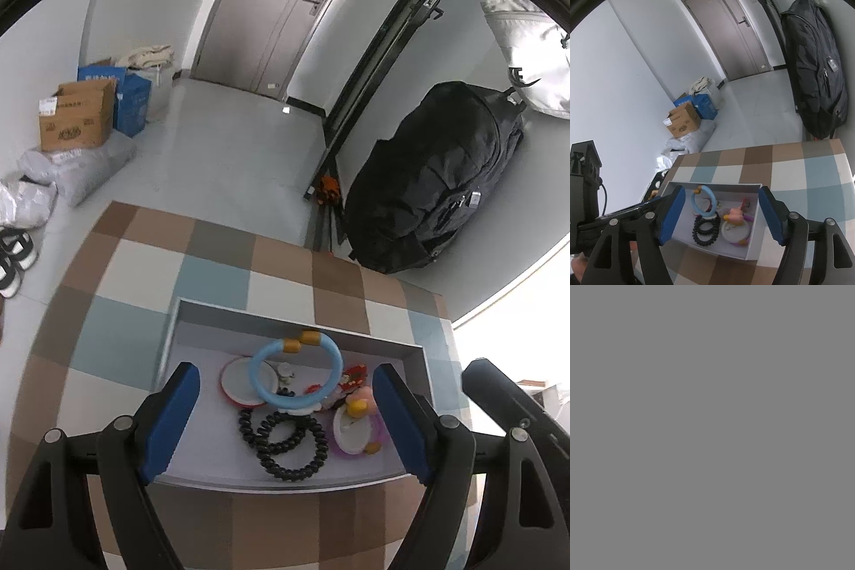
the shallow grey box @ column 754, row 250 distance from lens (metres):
0.11
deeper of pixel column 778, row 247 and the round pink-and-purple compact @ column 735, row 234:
round pink-and-purple compact @ column 735, row 234
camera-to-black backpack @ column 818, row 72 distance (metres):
0.22
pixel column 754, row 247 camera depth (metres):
0.11
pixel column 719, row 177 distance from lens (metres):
0.28
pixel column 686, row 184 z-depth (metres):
0.23
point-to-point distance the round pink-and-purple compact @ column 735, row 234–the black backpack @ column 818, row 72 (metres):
0.39
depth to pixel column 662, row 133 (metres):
1.21
